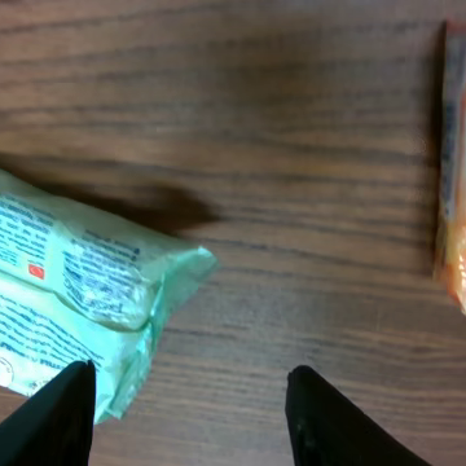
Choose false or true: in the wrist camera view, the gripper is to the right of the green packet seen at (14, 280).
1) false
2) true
2
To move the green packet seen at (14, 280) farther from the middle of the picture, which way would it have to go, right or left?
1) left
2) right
1
